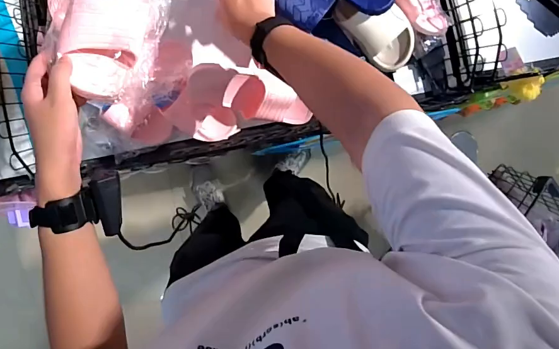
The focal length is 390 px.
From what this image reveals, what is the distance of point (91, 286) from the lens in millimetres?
367

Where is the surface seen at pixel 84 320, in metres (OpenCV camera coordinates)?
(-0.200, 0.164, 0.360)

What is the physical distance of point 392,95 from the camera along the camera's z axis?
0.349 m

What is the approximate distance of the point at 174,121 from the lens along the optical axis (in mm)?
663

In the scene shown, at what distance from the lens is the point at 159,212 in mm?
1477

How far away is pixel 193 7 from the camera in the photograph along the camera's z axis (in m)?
0.672

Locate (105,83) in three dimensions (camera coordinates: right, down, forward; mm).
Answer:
(-174, -92, 356)

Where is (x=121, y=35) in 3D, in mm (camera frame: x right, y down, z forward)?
(-161, -146, 361)

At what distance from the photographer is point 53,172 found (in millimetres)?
339

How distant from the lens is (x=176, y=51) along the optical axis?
2.203 feet

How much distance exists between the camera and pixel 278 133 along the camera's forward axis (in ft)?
2.454

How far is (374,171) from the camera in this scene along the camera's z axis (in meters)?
0.329
